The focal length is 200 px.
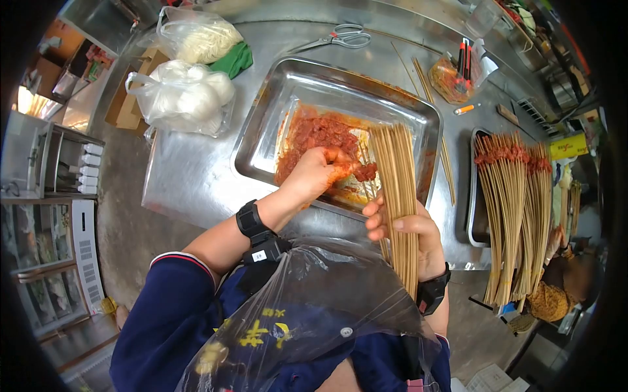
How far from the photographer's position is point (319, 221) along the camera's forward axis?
0.39 m

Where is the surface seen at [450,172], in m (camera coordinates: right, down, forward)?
(0.338, -0.050, 0.387)

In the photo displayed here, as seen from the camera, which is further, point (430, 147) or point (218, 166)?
point (218, 166)

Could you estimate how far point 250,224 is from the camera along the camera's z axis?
261mm

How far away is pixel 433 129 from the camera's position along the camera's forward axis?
365mm

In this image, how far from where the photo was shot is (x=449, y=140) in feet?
1.29

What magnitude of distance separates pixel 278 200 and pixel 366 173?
0.426 feet

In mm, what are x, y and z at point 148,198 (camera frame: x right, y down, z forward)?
(-427, 11, 419)

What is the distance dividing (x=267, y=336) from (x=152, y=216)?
140.9 centimetres

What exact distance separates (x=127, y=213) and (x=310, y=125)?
1741mm

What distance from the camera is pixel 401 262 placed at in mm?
241

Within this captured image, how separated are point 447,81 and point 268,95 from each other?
1.404ft

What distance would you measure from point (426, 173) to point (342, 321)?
332mm

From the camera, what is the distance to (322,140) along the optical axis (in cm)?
36.0

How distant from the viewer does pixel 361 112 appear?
39.1cm

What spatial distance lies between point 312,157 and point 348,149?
0.421ft

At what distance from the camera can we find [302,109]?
397 millimetres

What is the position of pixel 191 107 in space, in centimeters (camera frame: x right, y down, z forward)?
(-20.5, -15.3, 29.0)

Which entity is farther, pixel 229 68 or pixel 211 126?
pixel 229 68

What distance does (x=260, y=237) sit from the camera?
273 mm

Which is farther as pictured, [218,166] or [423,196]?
[218,166]
